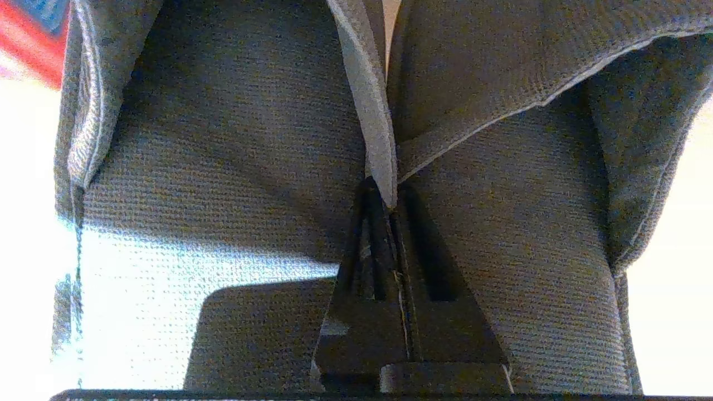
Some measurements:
<question>The surface at (28, 127) is how far from the camera?</question>
<answer>18.1 cm</answer>
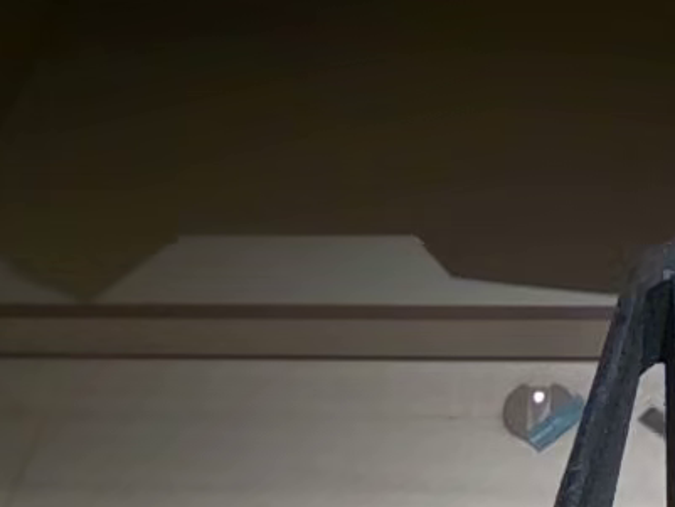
<question>The surface at (81, 288) is how far from the camera?</question>
<answer>95.1 cm</answer>
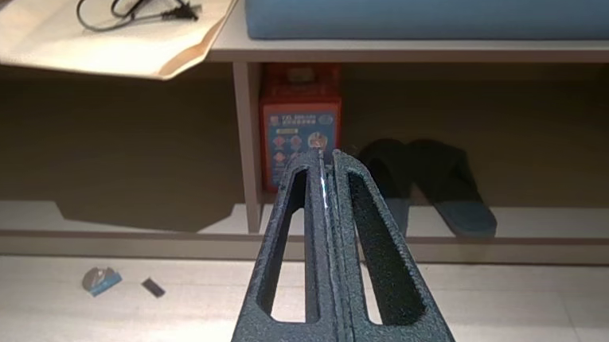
<question>The slippers near (444, 184) is how far from the camera?</question>
<answer>96.2 cm</answer>
